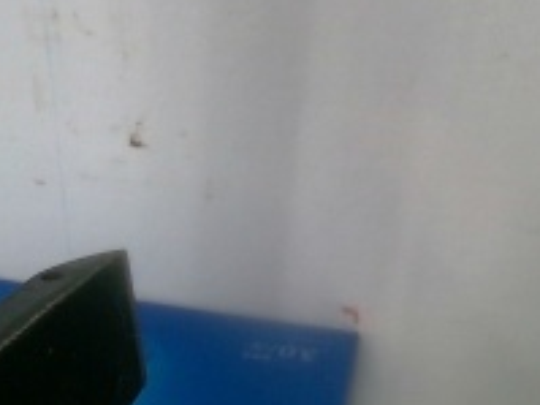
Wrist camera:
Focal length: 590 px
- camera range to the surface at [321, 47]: 26.7 cm.
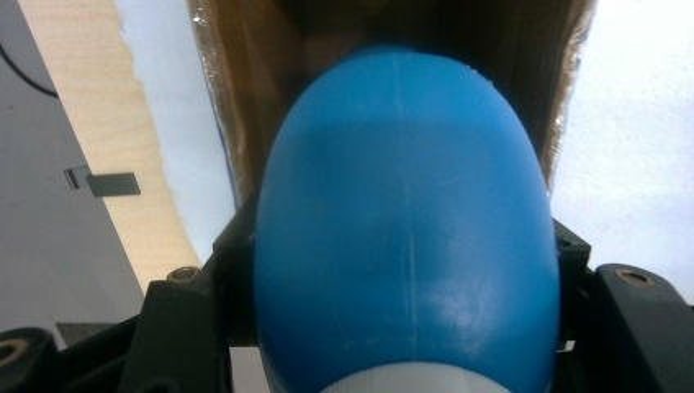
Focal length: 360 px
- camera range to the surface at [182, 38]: 24.7 cm.
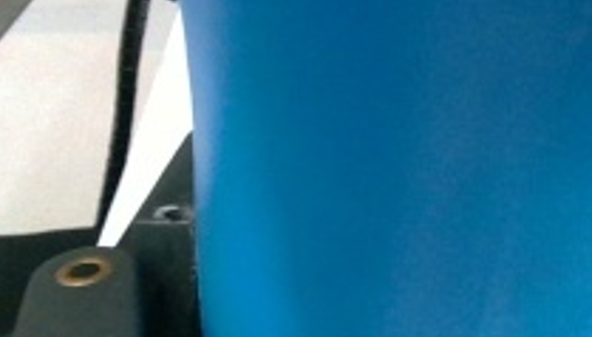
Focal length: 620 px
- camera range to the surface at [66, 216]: 104.7 cm.
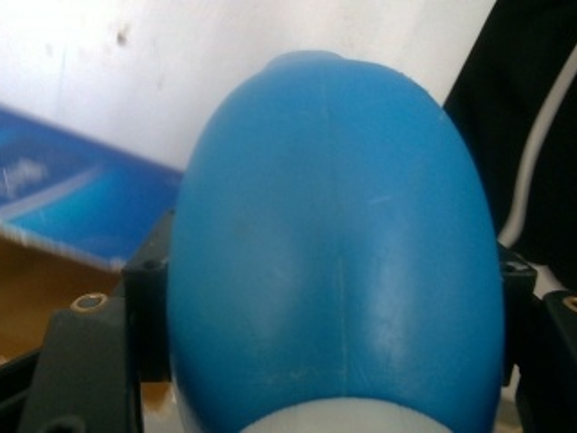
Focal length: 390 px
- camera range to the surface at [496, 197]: 44.0 cm.
